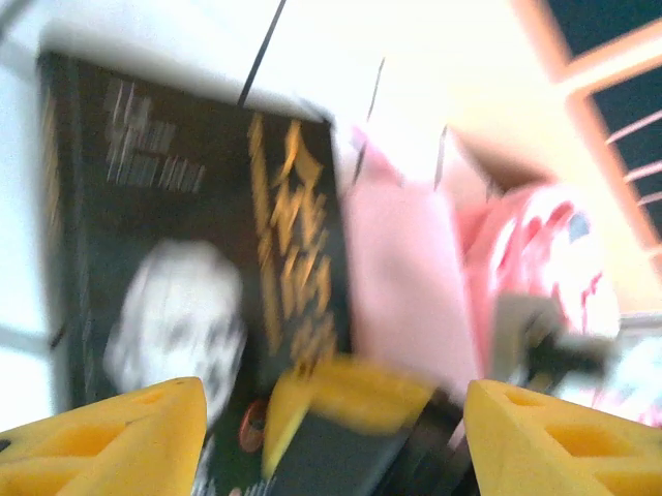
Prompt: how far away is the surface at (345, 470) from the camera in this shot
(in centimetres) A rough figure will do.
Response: 14 centimetres, roughly.

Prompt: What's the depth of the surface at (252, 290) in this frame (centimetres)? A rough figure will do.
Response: The depth is 20 centimetres.

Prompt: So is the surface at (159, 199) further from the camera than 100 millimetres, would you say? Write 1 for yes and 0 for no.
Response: 1

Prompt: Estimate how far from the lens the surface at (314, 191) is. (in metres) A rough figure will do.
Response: About 0.24 metres.

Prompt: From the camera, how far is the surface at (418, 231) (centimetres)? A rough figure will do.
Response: Its depth is about 28 centimetres.

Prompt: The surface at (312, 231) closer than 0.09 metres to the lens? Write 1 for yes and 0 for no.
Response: 0

